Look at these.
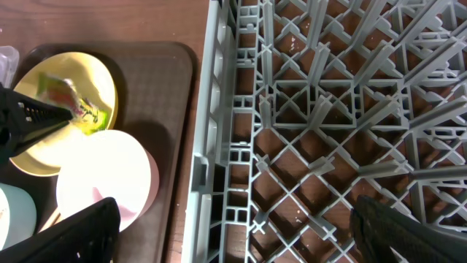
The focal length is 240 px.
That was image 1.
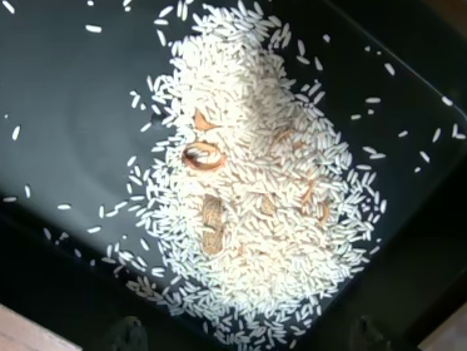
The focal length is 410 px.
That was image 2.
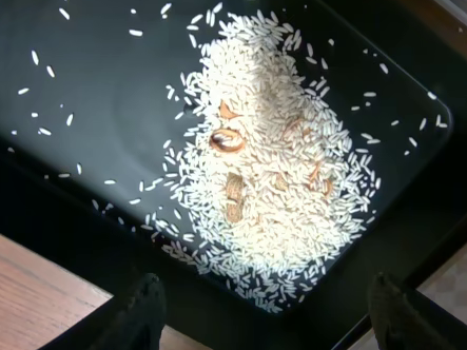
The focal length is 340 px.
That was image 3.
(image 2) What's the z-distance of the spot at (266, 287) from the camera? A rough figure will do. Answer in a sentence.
In camera coordinates, the spot at (266, 287) has a depth of 0.21 metres.

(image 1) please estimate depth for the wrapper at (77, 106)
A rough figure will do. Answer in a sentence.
The depth of the wrapper at (77, 106) is 0.35 metres.

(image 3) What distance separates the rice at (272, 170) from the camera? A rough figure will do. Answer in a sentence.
Relative to the camera, the rice at (272, 170) sits at a depth of 0.19 metres.

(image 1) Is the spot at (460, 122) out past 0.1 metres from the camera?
Yes

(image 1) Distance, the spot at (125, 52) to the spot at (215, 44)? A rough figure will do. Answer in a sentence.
From the spot at (125, 52) to the spot at (215, 44) it is 0.19 metres.

